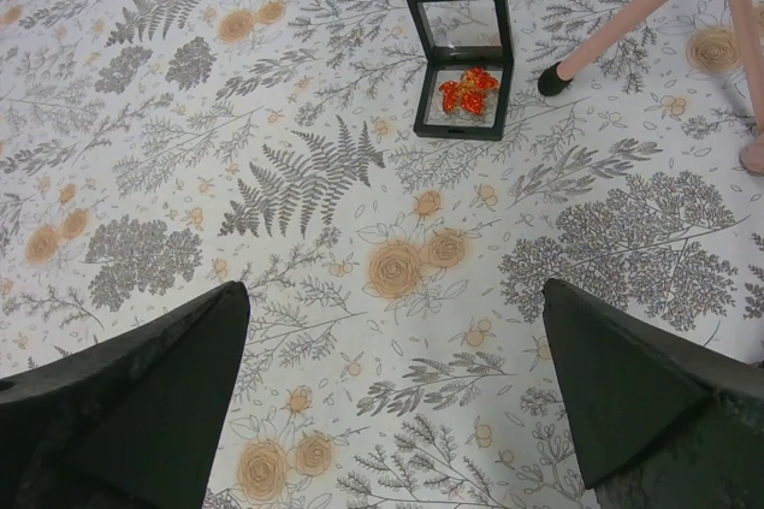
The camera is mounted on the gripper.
Check whether the end effector's approach axis comes within 2 in of the orange-and-yellow brooch near <467, 92>. (Y/N)
N
What's the approach-axis offset to the open small black case near <461, 46> from the fingertips?
12.3 in
How much reach is still needed along the approach axis to get level with the orange-and-yellow brooch near <467, 92>?
10.0 in
How far do I need to slide sideways to line up with the open small black case near <461, 46>?
2.1 in to the right
